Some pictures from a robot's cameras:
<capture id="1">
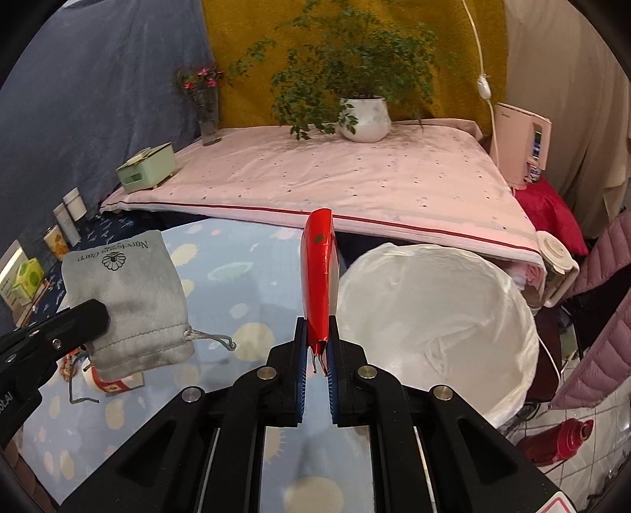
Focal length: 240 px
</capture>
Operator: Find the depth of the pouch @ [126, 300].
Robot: 4.0 inches.
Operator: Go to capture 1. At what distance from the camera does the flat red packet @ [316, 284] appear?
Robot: 4.8 inches.
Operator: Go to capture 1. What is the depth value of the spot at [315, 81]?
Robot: 22.6 inches.
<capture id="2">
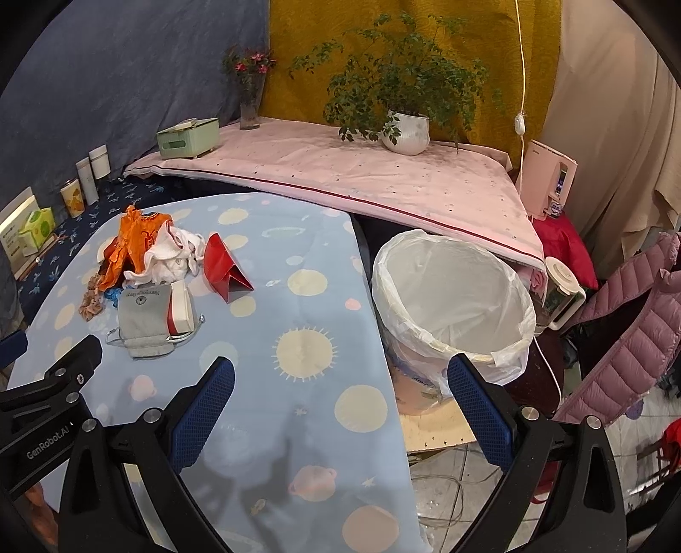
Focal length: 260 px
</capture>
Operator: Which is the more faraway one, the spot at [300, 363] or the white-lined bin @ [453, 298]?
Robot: The white-lined bin @ [453, 298].
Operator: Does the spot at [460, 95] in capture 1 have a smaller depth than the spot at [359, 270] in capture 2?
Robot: No.
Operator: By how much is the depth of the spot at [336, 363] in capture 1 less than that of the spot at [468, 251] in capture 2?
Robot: 13.5 inches.
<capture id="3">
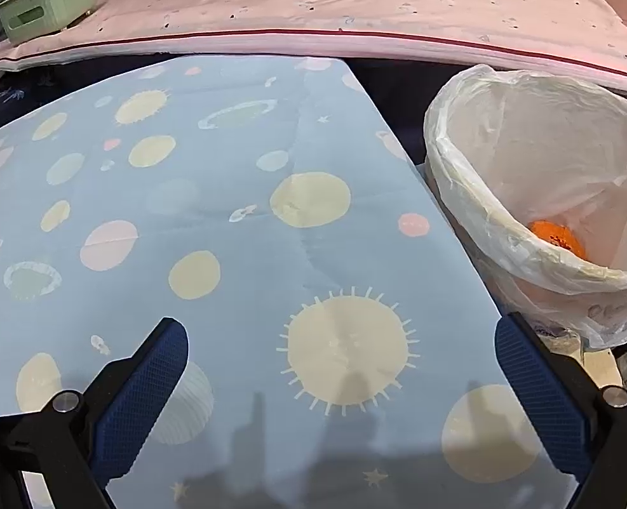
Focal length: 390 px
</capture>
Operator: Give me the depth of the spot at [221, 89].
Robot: 14.5 inches.
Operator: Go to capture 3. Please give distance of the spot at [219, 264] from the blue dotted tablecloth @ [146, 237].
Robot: 2.6 inches.
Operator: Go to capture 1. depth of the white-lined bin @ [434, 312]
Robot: 14.8 inches.
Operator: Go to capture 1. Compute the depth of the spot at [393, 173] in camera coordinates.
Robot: 18.7 inches.
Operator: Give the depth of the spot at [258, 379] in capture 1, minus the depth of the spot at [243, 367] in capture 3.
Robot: -4.8 inches.
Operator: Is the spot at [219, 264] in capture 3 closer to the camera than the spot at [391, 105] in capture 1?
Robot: Yes.
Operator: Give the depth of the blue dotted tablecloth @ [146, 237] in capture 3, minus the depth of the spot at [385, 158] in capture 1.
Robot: -11.0 inches.
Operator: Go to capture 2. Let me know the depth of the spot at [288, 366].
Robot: 10.3 inches.
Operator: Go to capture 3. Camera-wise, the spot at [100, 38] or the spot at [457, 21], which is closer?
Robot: The spot at [457, 21].
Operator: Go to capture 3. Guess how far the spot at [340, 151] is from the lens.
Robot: 11.3 inches.
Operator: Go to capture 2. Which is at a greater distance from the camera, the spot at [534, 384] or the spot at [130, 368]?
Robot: The spot at [534, 384].
